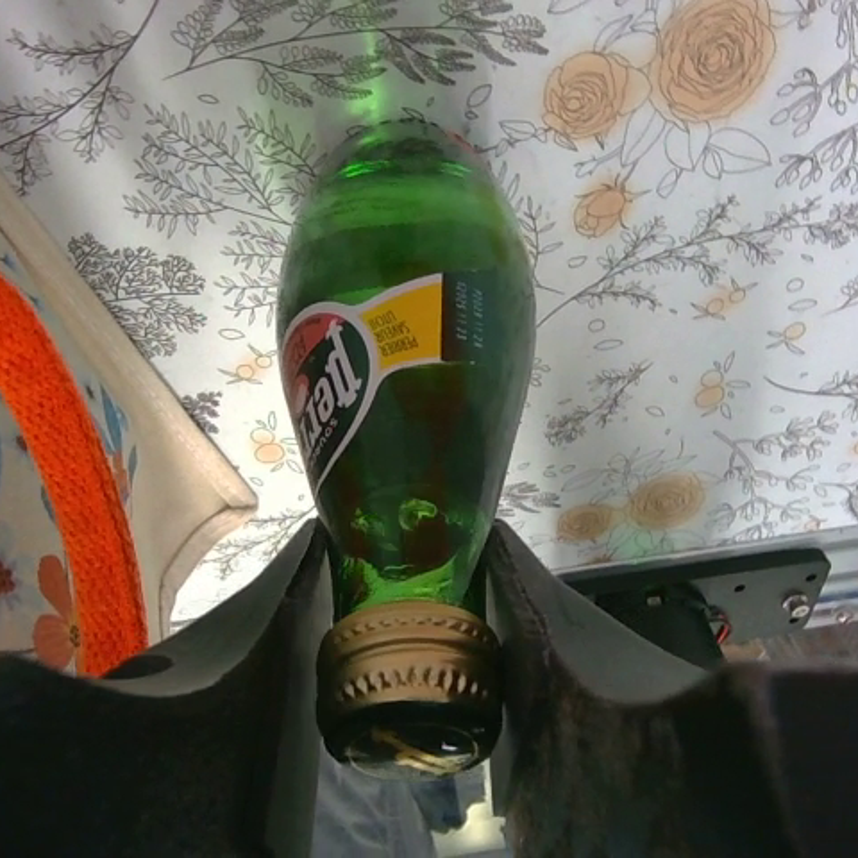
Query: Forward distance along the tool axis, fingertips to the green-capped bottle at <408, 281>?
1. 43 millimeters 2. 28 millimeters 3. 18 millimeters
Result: 2. 28 millimeters
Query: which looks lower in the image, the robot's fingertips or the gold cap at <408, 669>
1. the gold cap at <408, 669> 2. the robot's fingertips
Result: 1. the gold cap at <408, 669>
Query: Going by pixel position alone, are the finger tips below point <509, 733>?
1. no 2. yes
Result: 1. no
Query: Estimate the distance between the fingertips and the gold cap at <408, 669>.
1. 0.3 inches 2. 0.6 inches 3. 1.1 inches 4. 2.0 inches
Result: 4. 2.0 inches
